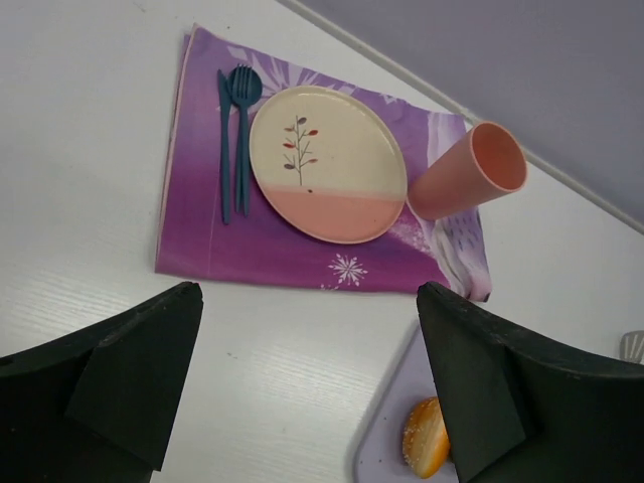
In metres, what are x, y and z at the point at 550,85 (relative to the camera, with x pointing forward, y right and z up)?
(0.586, 0.340, 0.244)

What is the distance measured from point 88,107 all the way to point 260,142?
0.169m

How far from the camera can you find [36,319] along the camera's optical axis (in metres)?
0.309

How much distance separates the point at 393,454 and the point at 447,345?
0.343m

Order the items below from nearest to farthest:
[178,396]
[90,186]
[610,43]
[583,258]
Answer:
[178,396]
[90,186]
[610,43]
[583,258]

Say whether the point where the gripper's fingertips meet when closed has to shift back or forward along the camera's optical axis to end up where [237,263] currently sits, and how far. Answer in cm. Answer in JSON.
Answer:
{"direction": "forward", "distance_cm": 23.5}

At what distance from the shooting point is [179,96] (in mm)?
412

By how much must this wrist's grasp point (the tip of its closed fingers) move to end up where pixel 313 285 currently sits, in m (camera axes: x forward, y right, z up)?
(0.262, -0.006, -0.023)

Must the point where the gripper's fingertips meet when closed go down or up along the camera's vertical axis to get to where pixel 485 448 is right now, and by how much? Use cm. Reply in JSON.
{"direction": "down", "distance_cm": 3.1}

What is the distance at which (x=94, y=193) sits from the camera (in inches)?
13.99

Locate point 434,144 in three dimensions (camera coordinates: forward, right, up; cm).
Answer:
(57.2, 15.9, 15.0)

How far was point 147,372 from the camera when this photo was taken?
0.104 metres

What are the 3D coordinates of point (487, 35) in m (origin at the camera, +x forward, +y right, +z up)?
(0.542, 0.226, 0.294)

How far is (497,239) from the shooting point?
580 mm

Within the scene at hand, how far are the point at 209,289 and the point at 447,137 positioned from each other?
1.360 ft

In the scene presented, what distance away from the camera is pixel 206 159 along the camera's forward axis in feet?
1.329

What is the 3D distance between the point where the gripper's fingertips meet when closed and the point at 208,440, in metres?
0.259

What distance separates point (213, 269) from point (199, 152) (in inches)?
4.91

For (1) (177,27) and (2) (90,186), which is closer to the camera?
(2) (90,186)

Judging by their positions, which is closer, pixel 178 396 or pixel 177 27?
pixel 178 396

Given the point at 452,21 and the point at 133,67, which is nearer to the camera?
the point at 133,67

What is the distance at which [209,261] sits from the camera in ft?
1.219

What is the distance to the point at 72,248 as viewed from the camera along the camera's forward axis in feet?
1.098

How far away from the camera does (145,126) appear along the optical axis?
395 millimetres

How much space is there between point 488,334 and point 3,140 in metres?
0.414

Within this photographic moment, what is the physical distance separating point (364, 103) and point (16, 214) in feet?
1.335

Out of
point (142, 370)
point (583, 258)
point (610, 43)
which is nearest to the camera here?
point (142, 370)
